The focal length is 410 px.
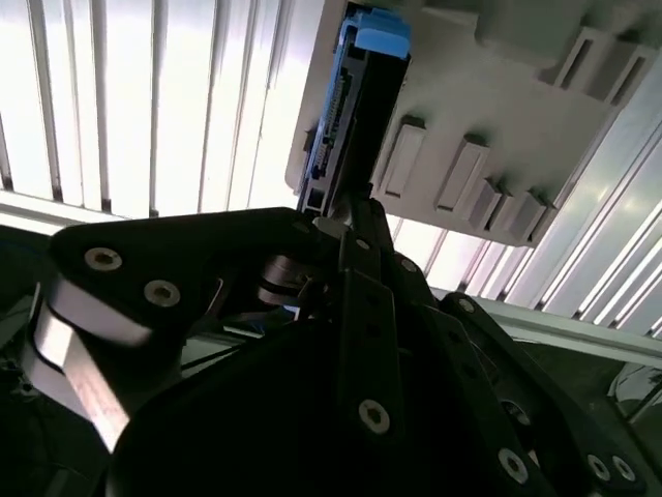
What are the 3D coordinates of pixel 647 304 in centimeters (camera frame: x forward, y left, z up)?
(37.5, -29.4, -5.4)

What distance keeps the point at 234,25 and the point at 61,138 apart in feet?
0.535

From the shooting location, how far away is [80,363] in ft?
0.237

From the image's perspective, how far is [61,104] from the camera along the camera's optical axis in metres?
0.298

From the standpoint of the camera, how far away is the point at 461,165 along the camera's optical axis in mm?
296

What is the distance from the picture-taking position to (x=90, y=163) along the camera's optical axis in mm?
323

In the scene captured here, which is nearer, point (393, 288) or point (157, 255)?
point (157, 255)

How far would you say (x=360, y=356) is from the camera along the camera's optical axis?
76 millimetres

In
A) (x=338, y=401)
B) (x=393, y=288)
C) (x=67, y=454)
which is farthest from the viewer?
(x=67, y=454)

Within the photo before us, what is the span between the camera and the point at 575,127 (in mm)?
287

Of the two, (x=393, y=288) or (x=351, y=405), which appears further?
(x=393, y=288)

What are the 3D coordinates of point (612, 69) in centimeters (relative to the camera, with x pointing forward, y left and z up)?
(25.4, -17.8, 11.1)

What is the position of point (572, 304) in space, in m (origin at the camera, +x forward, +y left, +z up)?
(0.379, -0.226, -0.055)

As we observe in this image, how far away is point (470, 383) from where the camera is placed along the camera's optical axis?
0.264 feet

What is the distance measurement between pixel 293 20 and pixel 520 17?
0.467ft

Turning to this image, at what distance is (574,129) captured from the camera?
0.288m

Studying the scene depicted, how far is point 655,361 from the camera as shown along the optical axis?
0.414 m

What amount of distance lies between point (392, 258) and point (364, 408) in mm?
66

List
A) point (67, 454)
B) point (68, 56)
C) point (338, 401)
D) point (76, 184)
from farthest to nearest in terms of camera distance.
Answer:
1. point (67, 454)
2. point (76, 184)
3. point (68, 56)
4. point (338, 401)

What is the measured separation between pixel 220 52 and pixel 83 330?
0.253 m

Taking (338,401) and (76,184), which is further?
(76,184)

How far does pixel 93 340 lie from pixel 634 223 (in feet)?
1.281

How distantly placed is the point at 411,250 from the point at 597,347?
22.8cm
